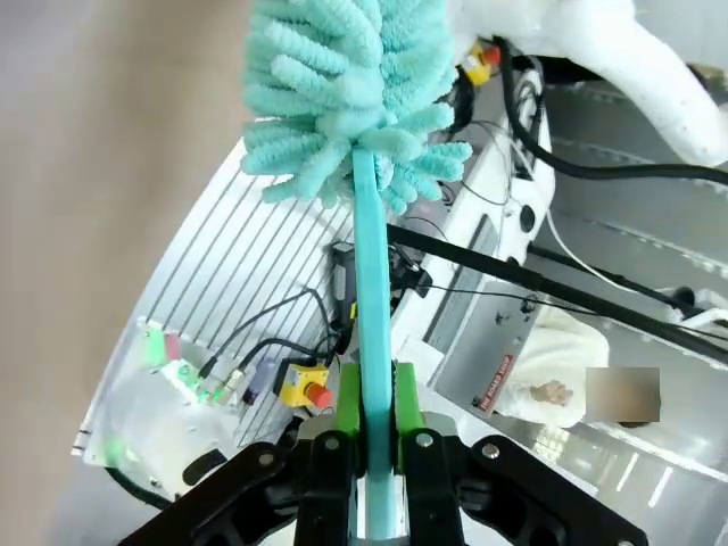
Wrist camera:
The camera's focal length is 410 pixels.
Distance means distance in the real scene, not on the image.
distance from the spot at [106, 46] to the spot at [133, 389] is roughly 42.6 cm
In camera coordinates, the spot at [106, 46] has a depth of 23.6 cm.
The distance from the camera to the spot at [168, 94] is 29.6 cm.
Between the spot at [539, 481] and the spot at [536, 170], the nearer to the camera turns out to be the spot at [539, 481].
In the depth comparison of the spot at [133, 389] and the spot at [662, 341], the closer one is the spot at [133, 389].
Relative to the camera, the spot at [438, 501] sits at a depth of 8.1 cm.
